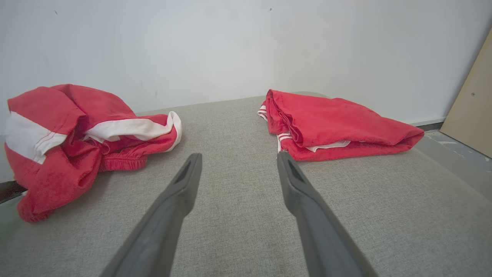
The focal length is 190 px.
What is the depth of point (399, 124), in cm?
29.3
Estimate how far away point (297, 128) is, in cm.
26.6
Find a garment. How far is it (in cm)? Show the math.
Location: (327, 129)
Endpoints: (267, 123), (417, 141)
Size in the image = sqrt((417 - 267)^2 + (141 - 123)^2) = 151 px
Real size ≈ 22.6 cm
Distance from the camera = focal length * real size / size in the image = 190 * 22.6 / 151 = 28.4 cm
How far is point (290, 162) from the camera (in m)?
0.101
